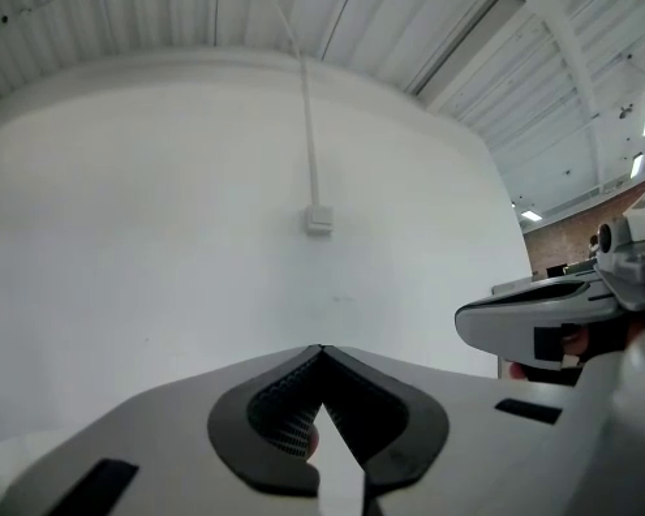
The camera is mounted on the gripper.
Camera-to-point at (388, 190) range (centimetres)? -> 81.2 cm
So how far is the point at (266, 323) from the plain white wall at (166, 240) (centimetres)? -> 38.3 cm
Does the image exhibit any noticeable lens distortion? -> Yes, straight edges appear curved.
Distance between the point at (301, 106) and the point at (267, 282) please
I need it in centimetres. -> 80.5 cm
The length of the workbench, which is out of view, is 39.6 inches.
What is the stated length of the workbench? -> The workbench is 39.6 inches long.
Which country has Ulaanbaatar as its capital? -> Mongolia
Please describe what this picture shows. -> A wide-angle view shows a gripper with its fingertips meeting in front of a tall pale wall, with a similar device held at the right beneath a corrugated ceiling.
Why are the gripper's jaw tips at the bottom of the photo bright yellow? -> They are black, not yellow.
